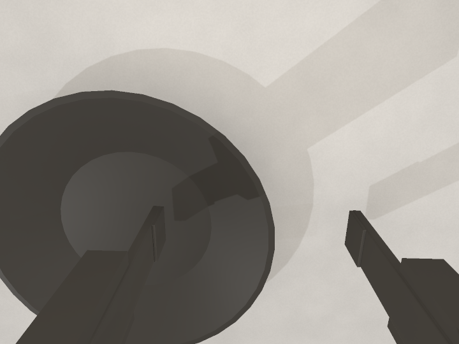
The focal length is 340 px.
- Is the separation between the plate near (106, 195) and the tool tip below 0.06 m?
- No
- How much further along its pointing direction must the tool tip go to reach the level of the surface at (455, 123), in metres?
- Around 0.010 m
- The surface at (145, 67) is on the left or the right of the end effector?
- Left
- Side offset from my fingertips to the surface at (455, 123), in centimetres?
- Right: 9.2 cm
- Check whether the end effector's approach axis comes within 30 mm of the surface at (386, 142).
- No
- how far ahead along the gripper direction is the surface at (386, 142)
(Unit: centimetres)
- Around 1.1 cm
